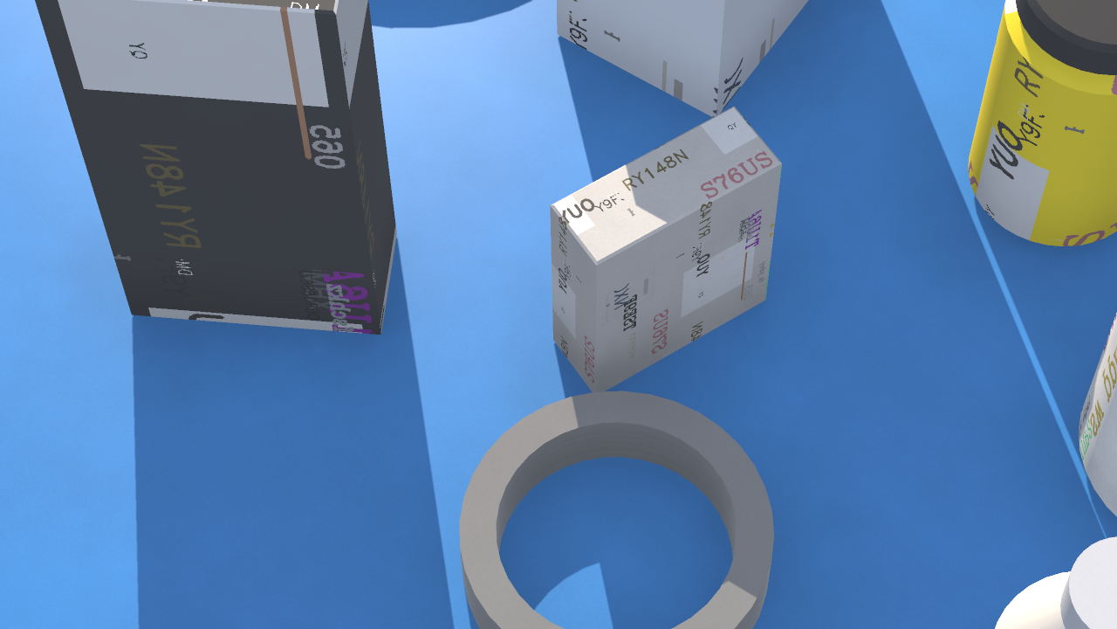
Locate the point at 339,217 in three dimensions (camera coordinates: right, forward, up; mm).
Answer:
(-69, 778, 31)

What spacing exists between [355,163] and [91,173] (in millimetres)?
87

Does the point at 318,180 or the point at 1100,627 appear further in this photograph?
the point at 318,180

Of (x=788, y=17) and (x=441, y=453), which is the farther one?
(x=788, y=17)

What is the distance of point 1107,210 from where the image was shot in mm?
833

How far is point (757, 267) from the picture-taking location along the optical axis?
821 millimetres

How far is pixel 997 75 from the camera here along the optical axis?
807mm

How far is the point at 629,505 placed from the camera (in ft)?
2.642

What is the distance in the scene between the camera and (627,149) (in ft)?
2.881

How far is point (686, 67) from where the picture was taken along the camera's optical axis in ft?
2.854

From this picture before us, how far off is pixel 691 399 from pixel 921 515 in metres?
0.086

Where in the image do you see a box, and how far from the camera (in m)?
(663, 249), 0.772 m

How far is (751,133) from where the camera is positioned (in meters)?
0.779

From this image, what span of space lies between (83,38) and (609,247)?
6.72 inches

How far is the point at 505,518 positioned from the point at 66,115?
23.0 centimetres

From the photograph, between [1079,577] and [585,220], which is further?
[585,220]

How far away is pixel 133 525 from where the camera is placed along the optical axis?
803 mm

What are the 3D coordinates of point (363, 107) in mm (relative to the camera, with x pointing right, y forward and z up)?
(-60, 755, 64)
